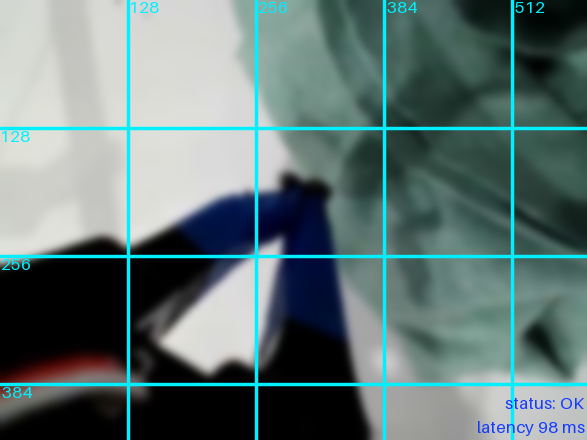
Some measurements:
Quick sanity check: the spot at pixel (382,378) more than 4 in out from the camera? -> yes
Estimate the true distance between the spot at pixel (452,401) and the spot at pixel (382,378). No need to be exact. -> 1 in
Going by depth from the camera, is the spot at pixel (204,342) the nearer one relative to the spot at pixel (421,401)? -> no
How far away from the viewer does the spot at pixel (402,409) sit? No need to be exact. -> 7 in
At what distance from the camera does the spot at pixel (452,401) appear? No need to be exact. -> 7 in
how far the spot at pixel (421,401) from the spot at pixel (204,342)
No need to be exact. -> 5 in
